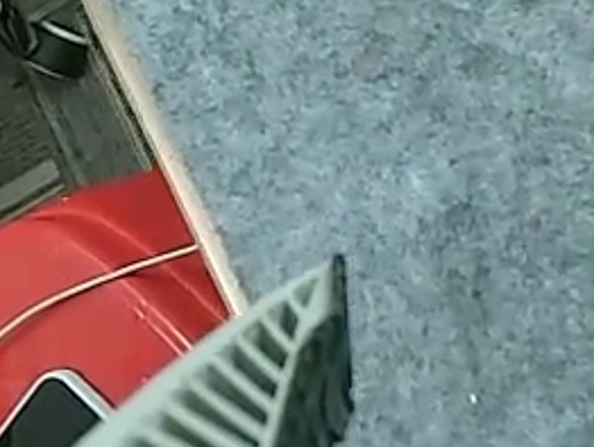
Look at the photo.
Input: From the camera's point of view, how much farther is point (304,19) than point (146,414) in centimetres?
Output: 9.8 centimeters
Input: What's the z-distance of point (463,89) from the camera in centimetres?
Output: 18.9 centimeters
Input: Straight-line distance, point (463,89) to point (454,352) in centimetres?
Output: 4.9 centimeters
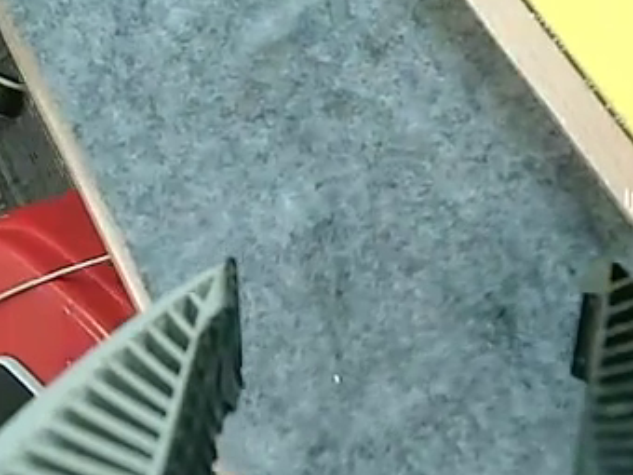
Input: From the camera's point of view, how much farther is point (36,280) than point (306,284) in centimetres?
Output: 28.8 centimeters
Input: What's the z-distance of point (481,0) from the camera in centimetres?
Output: 17.6 centimeters
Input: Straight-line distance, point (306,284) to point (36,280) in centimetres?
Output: 32.8 centimeters
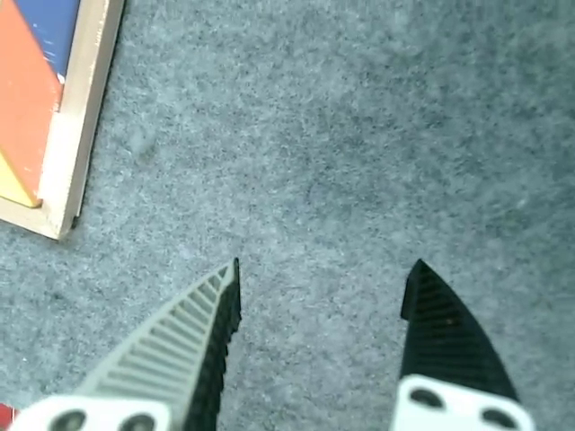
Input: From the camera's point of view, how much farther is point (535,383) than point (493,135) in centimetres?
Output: 3.8 centimeters
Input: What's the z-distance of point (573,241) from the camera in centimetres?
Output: 16.5 centimeters
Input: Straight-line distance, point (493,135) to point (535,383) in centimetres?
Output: 12.0 centimeters
